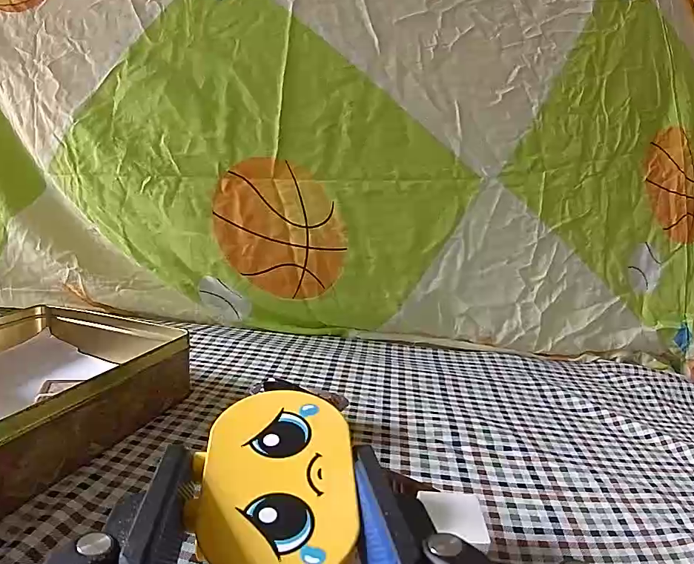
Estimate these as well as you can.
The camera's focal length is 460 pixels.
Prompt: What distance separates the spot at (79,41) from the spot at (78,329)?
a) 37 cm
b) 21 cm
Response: a) 37 cm

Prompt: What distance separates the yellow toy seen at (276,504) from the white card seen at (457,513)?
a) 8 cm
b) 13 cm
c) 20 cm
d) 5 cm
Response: b) 13 cm

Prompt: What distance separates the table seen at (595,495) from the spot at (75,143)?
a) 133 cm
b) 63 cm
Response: b) 63 cm

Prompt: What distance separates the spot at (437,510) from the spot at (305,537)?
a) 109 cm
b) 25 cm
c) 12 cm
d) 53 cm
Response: c) 12 cm

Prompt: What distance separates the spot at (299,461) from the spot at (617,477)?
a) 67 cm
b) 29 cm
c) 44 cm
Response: b) 29 cm

